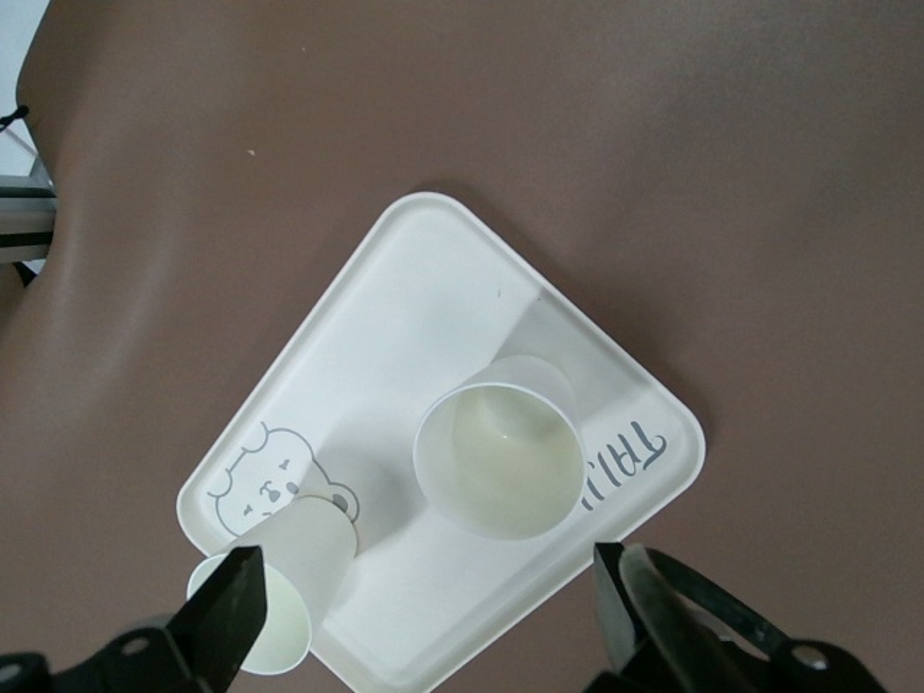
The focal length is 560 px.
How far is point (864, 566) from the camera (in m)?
0.298
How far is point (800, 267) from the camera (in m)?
0.270
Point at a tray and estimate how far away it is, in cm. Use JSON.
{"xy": [430, 299], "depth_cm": 31.7}
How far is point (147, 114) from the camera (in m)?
0.333
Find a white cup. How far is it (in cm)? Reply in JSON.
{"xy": [306, 540], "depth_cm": 32.2}
